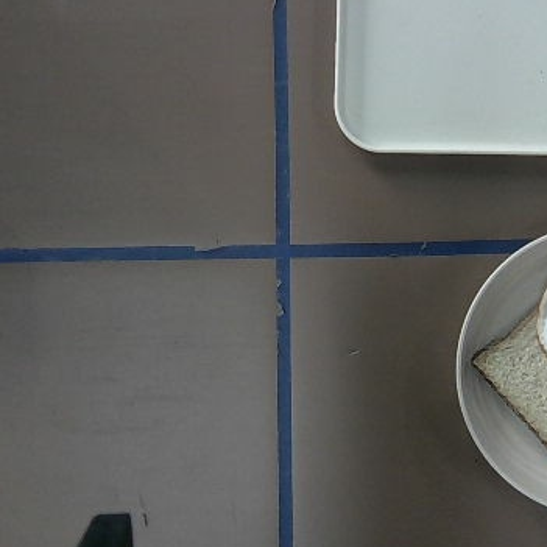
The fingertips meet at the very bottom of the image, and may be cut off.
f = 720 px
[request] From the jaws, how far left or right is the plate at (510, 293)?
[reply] 136 mm right
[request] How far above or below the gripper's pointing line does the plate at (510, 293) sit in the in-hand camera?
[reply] 4 mm up
